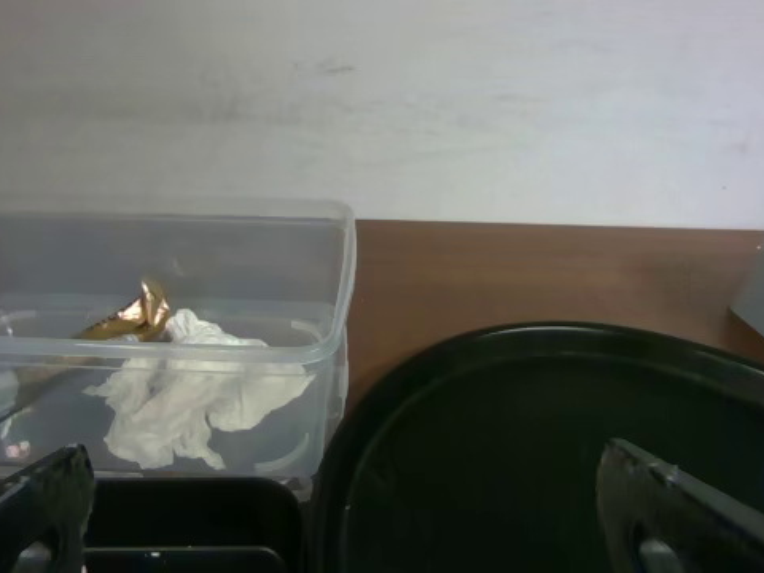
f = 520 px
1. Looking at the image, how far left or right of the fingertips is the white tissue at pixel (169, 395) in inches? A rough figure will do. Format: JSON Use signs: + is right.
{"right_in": -4}
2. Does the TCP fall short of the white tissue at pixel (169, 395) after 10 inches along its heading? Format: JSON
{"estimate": false}
